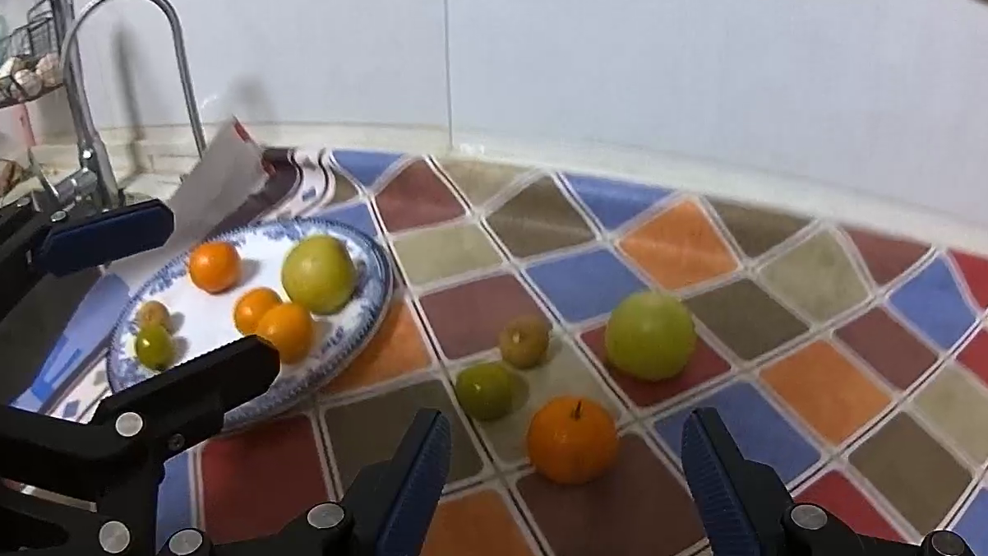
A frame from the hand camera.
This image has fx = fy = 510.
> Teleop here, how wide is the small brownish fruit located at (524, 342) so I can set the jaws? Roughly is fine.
3 cm
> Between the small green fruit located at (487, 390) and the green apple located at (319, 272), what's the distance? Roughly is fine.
13 cm
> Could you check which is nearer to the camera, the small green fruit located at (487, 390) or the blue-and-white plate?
the small green fruit
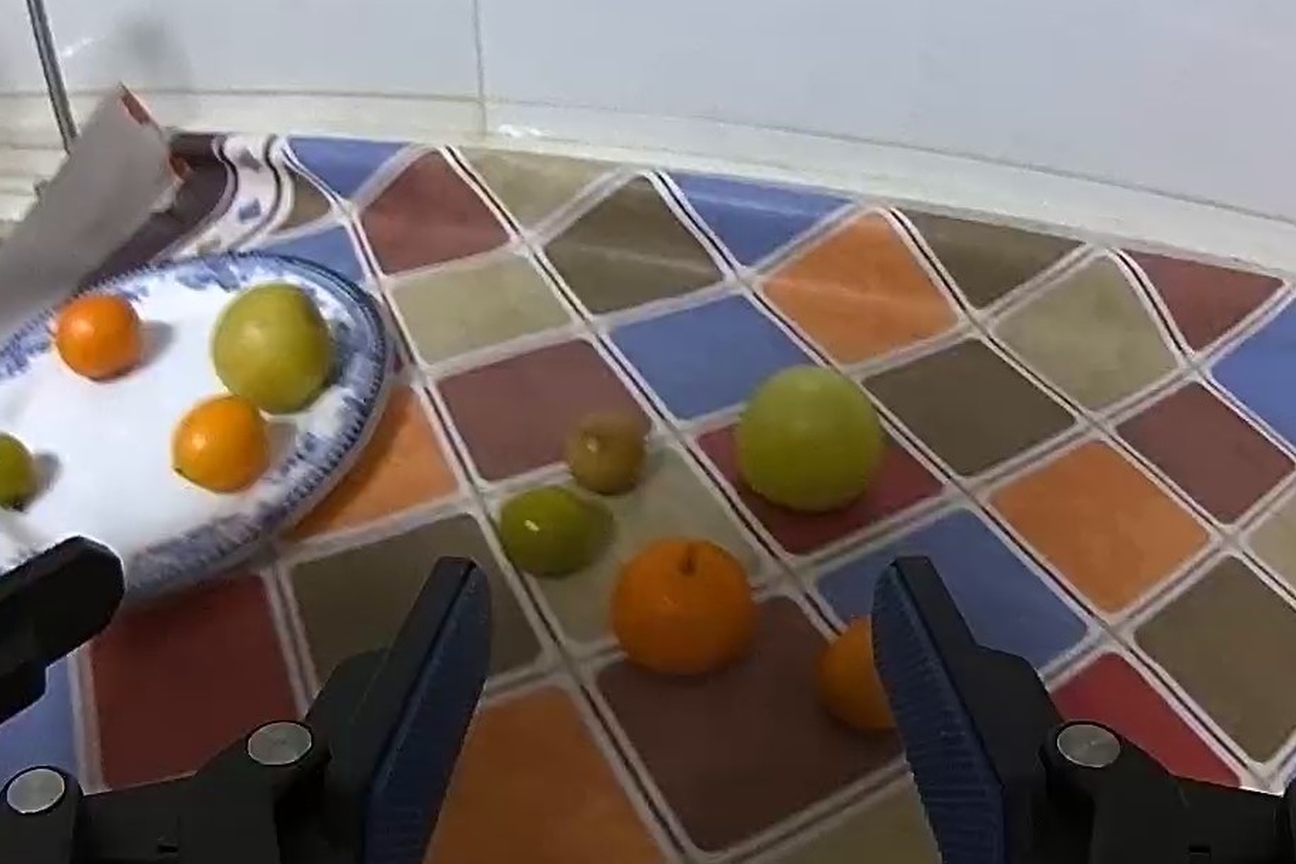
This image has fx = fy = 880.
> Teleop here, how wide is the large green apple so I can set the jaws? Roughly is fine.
5 cm
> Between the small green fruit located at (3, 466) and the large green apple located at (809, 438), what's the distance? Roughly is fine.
31 cm
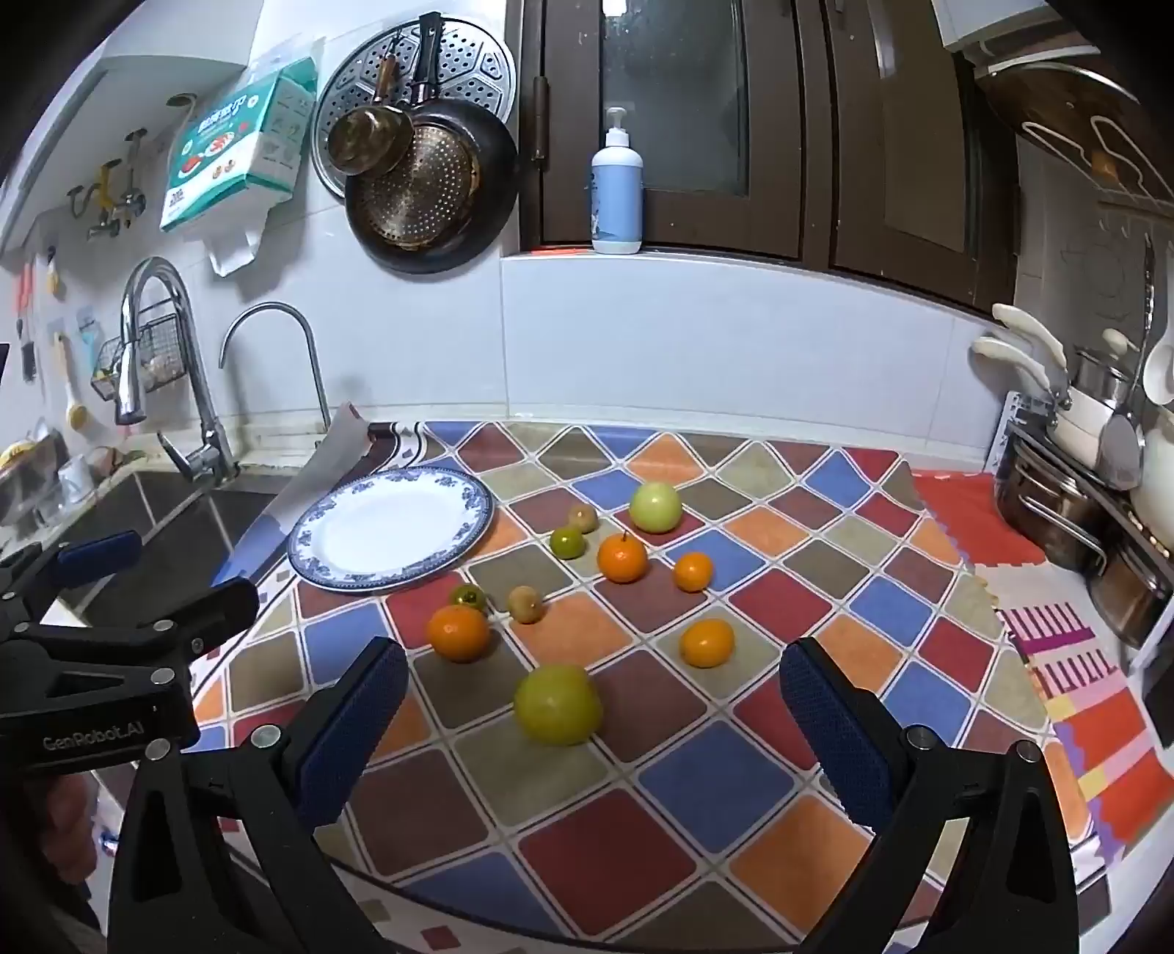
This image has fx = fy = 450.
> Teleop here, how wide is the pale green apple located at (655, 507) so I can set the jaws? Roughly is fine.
5 cm
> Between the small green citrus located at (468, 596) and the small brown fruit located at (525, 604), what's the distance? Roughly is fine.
4 cm
